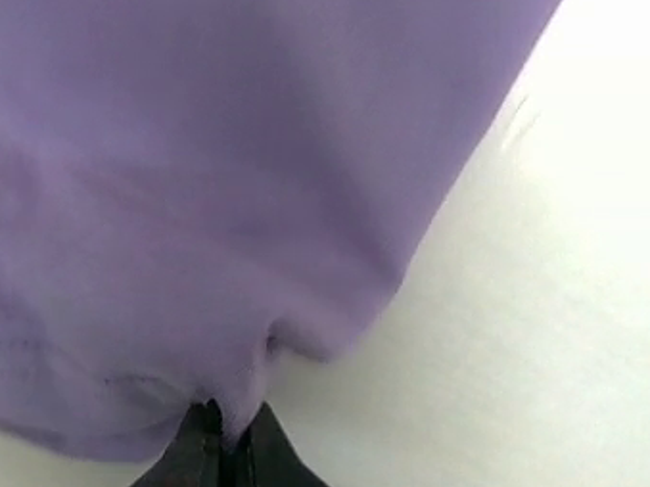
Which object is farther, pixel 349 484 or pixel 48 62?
pixel 349 484

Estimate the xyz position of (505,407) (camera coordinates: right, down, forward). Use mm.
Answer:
(39, 36, 167)

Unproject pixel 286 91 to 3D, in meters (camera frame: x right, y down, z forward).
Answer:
(-0.008, -0.029, 0.145)

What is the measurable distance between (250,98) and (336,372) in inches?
2.48

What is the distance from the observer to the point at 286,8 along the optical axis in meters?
0.141

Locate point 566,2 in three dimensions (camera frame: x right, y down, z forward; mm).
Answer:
(43, -43, 143)

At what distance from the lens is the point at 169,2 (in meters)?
0.143

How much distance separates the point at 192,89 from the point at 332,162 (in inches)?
1.22

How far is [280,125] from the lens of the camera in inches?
5.79

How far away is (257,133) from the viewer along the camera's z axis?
0.148 metres

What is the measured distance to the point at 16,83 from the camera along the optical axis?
0.147 meters

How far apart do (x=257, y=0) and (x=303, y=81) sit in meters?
0.017

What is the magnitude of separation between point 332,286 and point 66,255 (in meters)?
0.056

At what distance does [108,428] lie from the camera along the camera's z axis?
0.547 ft

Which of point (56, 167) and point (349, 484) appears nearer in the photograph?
point (56, 167)

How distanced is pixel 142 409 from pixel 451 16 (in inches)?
4.01

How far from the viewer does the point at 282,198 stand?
151mm

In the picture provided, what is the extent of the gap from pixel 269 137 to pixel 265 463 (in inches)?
2.71

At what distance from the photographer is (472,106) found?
0.481 feet

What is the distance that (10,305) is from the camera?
0.155m
